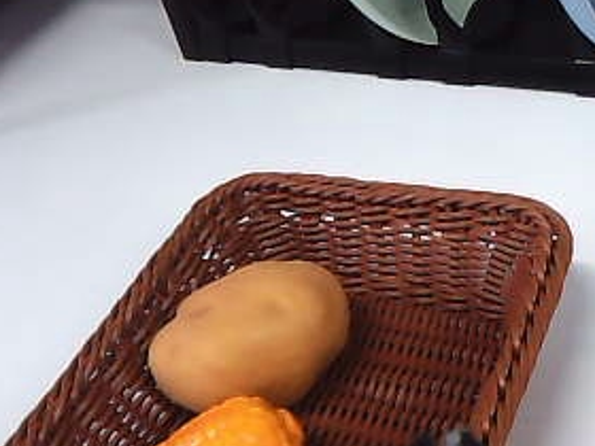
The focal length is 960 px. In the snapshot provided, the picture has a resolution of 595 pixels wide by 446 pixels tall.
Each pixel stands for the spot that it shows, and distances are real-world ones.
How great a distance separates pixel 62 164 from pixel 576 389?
15.65 inches

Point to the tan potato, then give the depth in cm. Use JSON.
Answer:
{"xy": [253, 332], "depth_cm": 40.7}

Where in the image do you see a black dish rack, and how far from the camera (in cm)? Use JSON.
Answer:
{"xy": [487, 15], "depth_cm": 66.2}

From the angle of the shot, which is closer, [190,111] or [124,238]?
[124,238]

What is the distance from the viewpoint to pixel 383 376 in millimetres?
446

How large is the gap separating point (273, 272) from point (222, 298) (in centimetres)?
2.6

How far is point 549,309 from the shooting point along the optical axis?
0.395 metres

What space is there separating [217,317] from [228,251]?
0.293 feet

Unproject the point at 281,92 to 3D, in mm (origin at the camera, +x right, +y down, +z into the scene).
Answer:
(-10, -92, 693)

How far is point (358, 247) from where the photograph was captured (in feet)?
1.595

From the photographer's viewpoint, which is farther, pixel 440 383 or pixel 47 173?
pixel 47 173

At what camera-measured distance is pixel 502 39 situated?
0.650 metres

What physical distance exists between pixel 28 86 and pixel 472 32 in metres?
0.347

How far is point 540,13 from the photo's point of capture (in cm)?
66.1

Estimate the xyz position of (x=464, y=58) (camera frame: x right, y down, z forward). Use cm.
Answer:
(11.0, -11.0, 63.5)

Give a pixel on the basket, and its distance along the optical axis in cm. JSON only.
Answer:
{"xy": [451, 266], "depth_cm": 46.1}

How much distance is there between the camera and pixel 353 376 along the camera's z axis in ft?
1.479

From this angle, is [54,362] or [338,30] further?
[338,30]

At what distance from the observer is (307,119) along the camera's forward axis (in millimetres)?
659

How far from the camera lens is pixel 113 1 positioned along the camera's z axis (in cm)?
86.5
